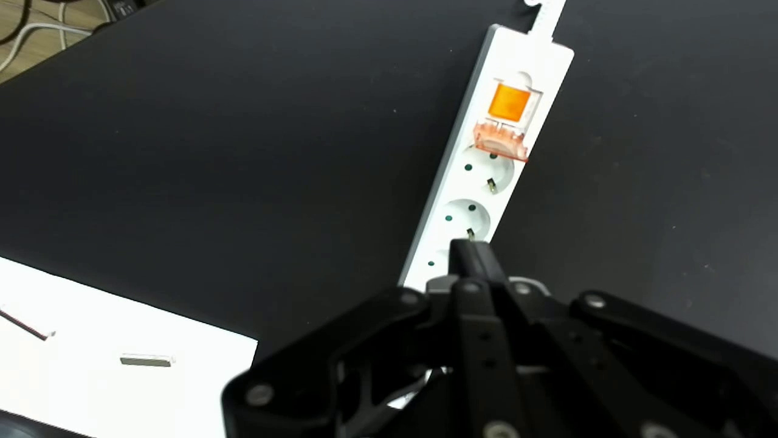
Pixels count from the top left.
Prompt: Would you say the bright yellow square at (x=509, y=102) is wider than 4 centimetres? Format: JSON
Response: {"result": false}

